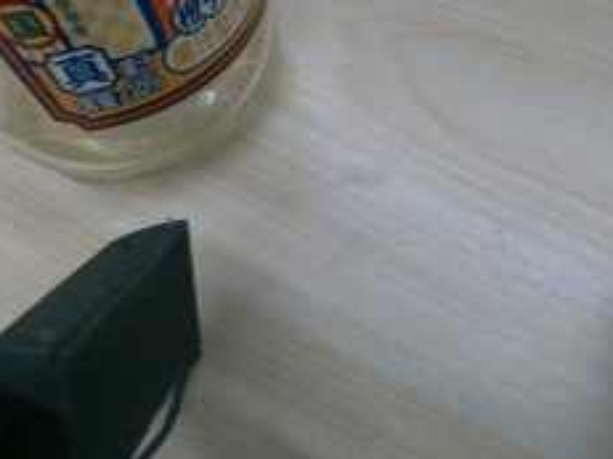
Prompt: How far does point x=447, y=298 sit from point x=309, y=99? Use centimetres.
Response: Estimated: 5.3 cm.

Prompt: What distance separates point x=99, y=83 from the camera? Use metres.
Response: 0.093 m or so.

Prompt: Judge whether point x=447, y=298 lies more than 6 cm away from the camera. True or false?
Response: true

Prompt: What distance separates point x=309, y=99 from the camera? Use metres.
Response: 0.126 m or so.

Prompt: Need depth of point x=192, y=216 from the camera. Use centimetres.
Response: Estimated at 11.6 cm.

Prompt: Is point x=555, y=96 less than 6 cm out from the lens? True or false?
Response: false

